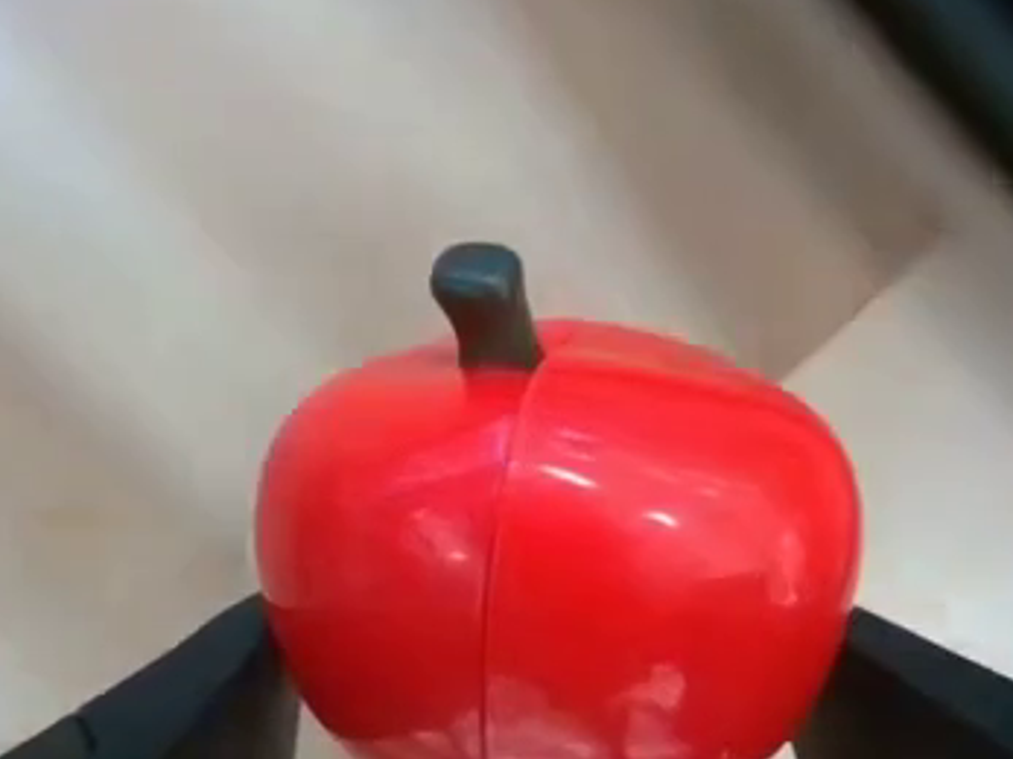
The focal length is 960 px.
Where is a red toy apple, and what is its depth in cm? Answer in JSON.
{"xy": [553, 605], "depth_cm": 7.8}
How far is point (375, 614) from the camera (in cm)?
8.2
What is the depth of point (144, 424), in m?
0.17
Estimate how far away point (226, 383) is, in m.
0.16
